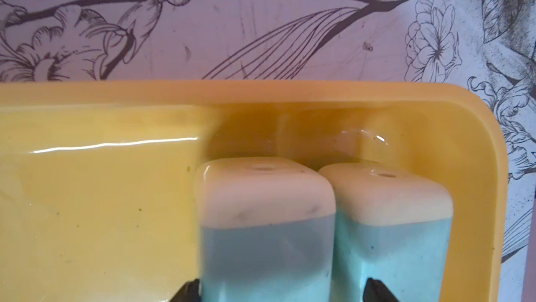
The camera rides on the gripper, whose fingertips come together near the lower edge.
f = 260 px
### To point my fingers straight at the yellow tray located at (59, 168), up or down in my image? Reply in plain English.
In the camera picture, the vertical way to aim at the yellow tray located at (59, 168) is up.

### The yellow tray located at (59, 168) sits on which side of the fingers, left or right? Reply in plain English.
From the hand's current position, the yellow tray located at (59, 168) is to the left.

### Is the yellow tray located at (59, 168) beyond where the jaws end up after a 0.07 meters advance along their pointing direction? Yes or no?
No

